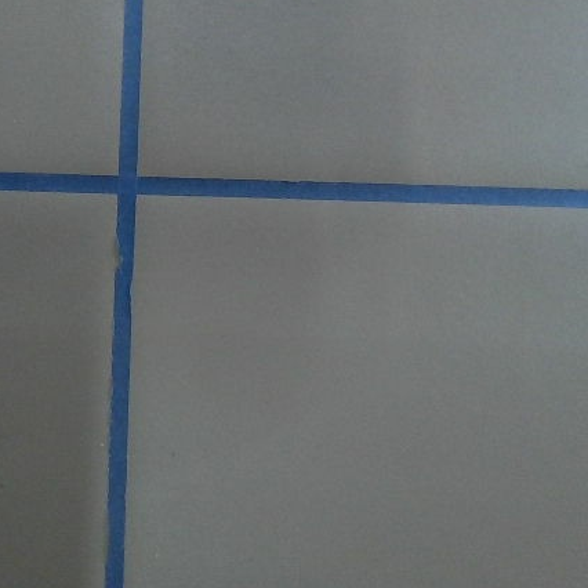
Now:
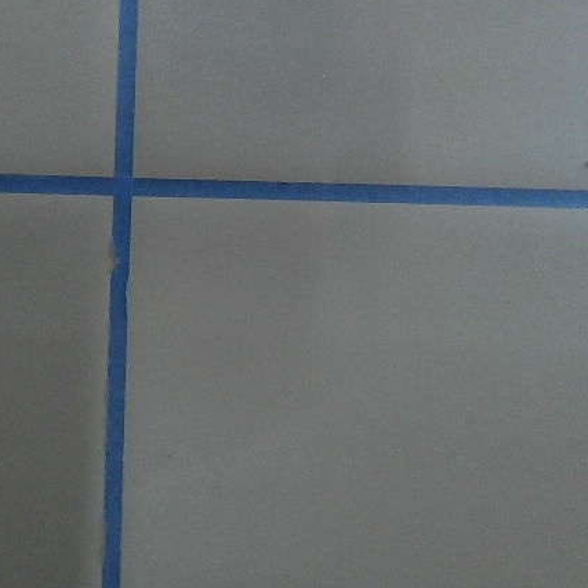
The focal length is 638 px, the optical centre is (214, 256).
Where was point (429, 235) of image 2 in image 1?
[434, 234]
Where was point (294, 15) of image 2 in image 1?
[299, 14]
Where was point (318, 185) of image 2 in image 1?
[322, 184]
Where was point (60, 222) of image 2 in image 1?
[64, 221]
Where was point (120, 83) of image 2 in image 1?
[125, 82]
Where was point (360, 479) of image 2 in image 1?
[364, 478]
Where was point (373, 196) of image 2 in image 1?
[377, 195]
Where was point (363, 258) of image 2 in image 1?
[367, 257]
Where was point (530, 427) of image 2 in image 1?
[534, 426]
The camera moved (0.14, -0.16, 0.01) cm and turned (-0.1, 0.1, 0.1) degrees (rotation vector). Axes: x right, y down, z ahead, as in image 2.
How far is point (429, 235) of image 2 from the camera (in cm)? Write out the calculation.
Same point in image 1: (434, 234)
Lens distortion: small
Without the rotation = (434, 234) rotated by (0.1, -0.1, -0.1) degrees = (433, 233)
Shift in x = 433 − 429 = 4 px, too small to triangulate
Depth ≈ 35.5 cm
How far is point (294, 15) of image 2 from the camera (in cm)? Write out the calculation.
Same point in image 1: (299, 14)
Lens distortion: small
Without the rotation = (299, 14) rotated by (0.1, -0.1, -0.1) degrees = (297, 13)
Shift in x = 297 − 294 = 3 px, too small to triangulate
Depth ≈ 35.2 cm
